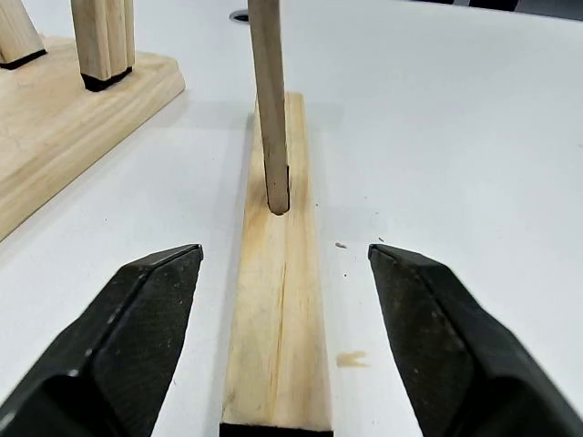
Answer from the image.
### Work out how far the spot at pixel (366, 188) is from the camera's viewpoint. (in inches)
about 7.0 inches

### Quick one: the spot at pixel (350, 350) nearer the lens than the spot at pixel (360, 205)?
yes

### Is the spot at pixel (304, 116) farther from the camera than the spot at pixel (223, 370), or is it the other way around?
the spot at pixel (304, 116)

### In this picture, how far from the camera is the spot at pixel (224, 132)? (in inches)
about 8.0 inches

